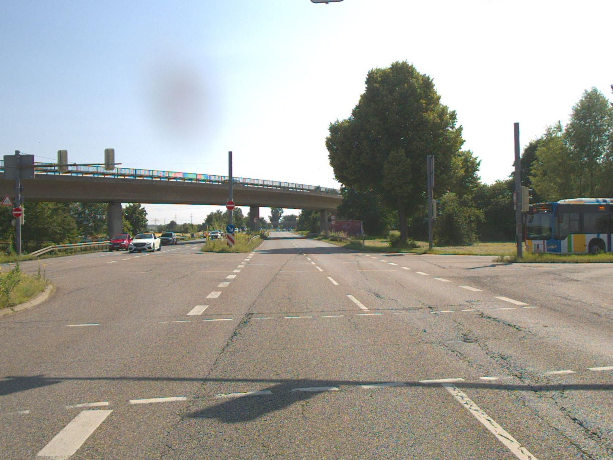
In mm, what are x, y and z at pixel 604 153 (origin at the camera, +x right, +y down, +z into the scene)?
(21768, -5327, 46548)

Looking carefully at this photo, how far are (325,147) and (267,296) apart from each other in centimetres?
3997

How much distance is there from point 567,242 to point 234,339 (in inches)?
1117

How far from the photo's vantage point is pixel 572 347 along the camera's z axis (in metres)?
8.35

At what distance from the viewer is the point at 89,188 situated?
66541 mm

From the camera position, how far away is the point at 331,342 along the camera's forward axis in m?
8.67

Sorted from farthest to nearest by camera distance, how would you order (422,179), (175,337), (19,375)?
(422,179) > (175,337) > (19,375)

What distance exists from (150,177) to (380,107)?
102 ft

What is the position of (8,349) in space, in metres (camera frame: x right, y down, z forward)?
(-3.82, 1.46, 8.05)

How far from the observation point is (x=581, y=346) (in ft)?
27.9

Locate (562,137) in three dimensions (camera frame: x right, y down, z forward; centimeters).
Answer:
(1868, -645, 4651)

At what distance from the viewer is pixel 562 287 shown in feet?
56.1

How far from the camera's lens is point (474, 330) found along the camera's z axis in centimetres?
982

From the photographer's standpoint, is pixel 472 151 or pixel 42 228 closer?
pixel 472 151

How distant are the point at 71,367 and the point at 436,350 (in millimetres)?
4418

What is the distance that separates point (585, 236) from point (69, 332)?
3024 centimetres

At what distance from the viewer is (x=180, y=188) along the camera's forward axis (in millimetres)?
76298

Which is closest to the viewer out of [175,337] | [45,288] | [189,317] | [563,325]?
[175,337]

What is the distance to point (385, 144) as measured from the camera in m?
51.2

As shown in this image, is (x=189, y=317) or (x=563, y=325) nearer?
(x=563, y=325)

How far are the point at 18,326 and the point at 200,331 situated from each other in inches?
120

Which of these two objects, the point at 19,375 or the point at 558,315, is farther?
the point at 558,315

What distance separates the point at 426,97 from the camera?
52243 mm
